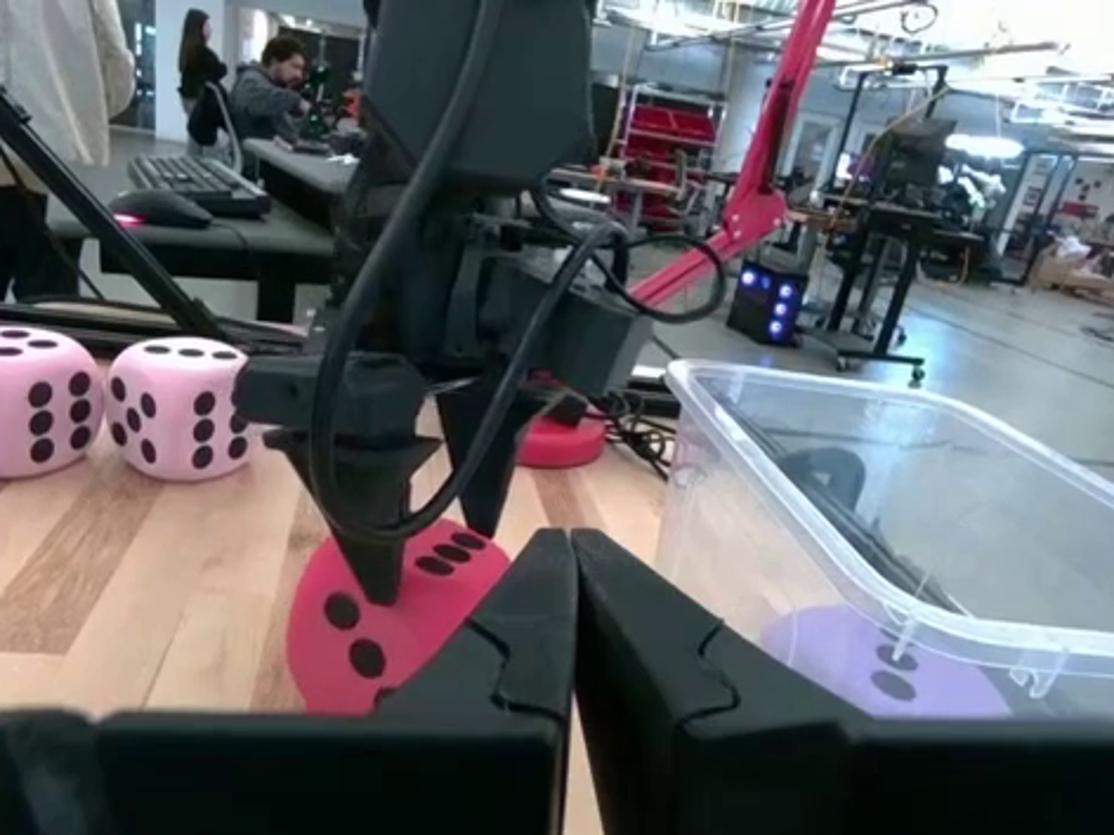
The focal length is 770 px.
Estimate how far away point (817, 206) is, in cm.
470.6
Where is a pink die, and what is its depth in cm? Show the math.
Position in the image: (10, 380)
Edge pixels: (10, 329), (10, 477)
Apparent size = 477 - 329 = 148 px
True size ~ 9.4 cm
Distance = focal length * true size / apparent size = 770 * 9.4 / 148 = 48.9 cm
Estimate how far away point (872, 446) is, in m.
0.439
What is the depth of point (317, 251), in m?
1.036
